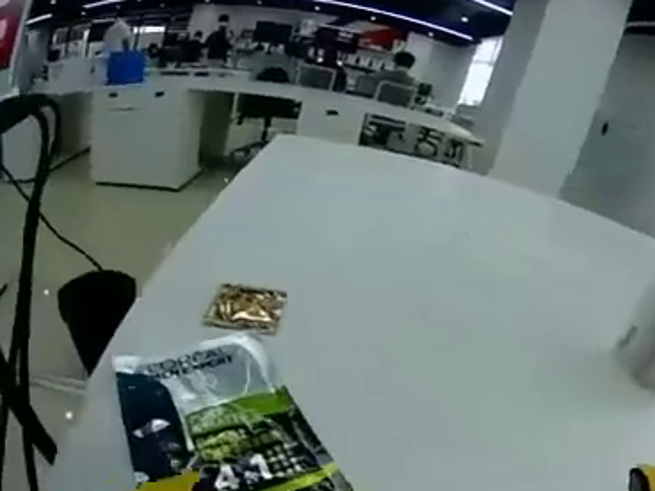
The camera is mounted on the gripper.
- Is the spot at pixel x=253, y=360 further away from the camera than the green-and-black packet located at x=230, y=440?
- yes
- From the camera, how far is the spot at pixel x=648, y=217 in centimetres?
- about 218.8 cm
- What's the depth of the small gold sachet located at x=248, y=308 in this frame in centimetres?
- about 32.0 cm
- Do you think the white table located at x=454, y=337 or the spot at pixel x=495, y=415 is closer to the camera?
- the spot at pixel x=495, y=415
- Looking at this photo, what's the depth of the spot at pixel x=525, y=248 in centimetres?
- about 56.7 cm
- Distance of the spot at pixel x=291, y=436 from camera < 30 cm?
- yes
- distance from camera to the spot at pixel x=527, y=112 in centimetres?
- about 237.0 cm
- distance from camera to the spot at pixel x=574, y=217 in centimetres?
- about 90.5 cm
